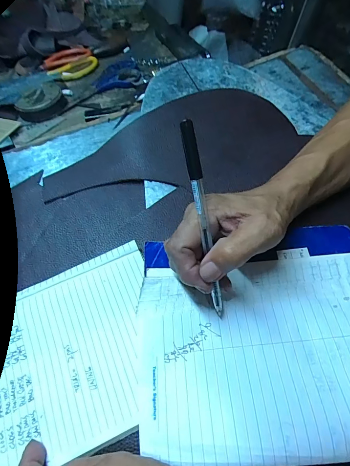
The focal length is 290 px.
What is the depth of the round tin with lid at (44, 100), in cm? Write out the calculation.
Edge pixels: (19, 115), (62, 92)
Actual span ~ 8.1 cm
Span in pixels = sqrt((62 - 19)**2 + (115 - 92)**2) = 49 px
Depth = focal length * actual span / span in pixels = 290 * 8.1 / 49 = 47.9 cm
